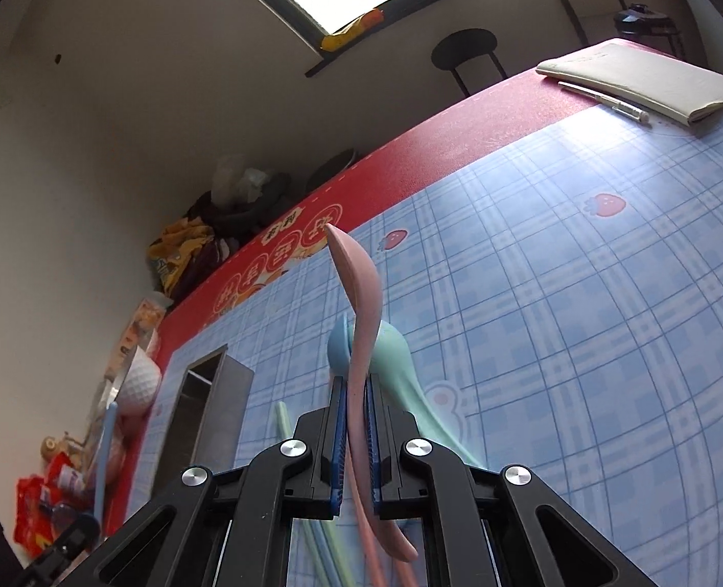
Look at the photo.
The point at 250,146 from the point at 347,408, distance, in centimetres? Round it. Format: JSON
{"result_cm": 128}
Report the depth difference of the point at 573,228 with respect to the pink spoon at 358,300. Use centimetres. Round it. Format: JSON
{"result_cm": 4}
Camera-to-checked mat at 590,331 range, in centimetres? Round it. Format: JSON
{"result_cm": 12}
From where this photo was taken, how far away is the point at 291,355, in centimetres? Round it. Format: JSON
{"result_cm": 27}
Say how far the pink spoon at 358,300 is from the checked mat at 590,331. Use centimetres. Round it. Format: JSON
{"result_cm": 11}
